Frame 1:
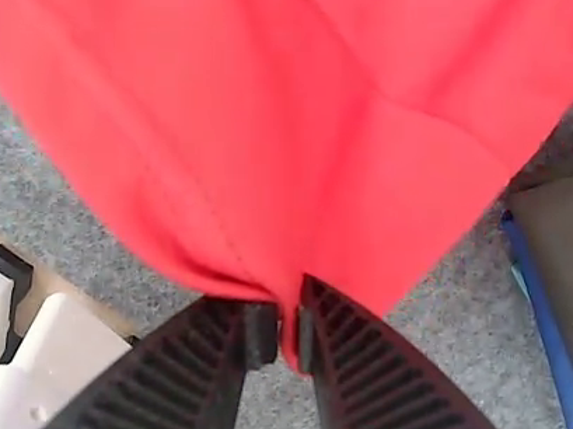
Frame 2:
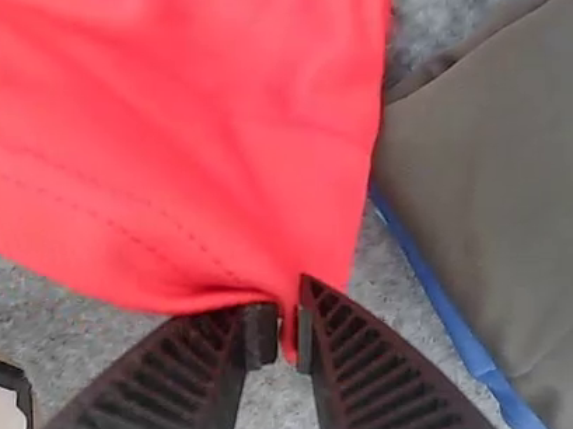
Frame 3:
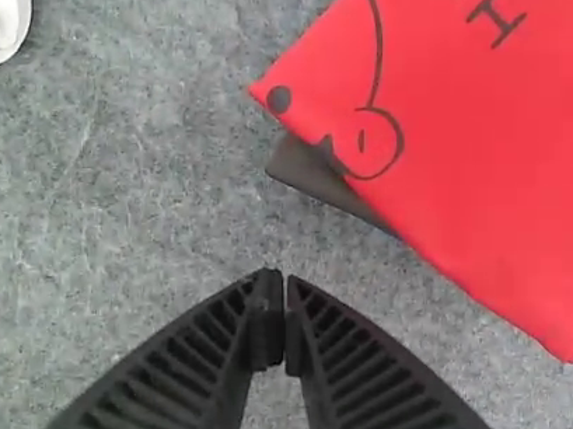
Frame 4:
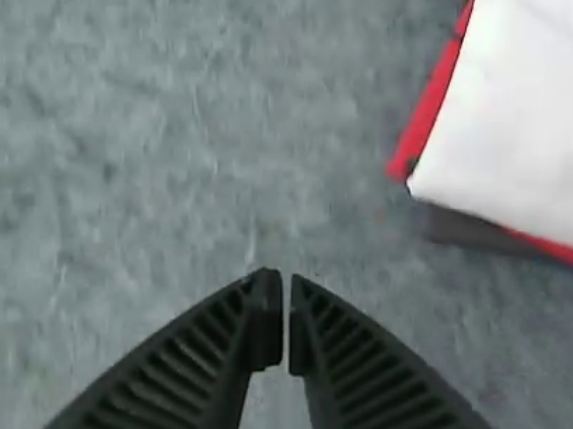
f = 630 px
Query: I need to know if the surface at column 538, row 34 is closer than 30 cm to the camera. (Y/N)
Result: Y
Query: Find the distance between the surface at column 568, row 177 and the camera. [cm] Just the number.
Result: 19.7
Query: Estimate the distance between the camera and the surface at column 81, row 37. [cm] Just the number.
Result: 28.8
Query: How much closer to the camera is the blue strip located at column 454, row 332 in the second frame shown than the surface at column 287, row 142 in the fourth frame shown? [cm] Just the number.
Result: 4.6
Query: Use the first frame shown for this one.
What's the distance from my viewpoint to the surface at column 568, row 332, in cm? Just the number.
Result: 19.9
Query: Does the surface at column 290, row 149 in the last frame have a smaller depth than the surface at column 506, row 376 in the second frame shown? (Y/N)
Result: N
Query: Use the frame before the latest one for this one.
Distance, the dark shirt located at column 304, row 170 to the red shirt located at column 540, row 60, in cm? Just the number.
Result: 9.1
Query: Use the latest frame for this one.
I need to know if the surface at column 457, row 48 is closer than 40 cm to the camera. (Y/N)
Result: Y
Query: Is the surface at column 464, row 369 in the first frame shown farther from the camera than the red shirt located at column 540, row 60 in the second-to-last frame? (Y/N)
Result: Y
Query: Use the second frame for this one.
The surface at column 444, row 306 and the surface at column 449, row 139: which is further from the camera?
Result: surface at column 444, row 306
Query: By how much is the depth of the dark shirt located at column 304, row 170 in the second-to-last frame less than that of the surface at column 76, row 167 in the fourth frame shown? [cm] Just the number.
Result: 5.0
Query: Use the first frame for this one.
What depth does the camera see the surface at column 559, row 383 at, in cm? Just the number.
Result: 22.5
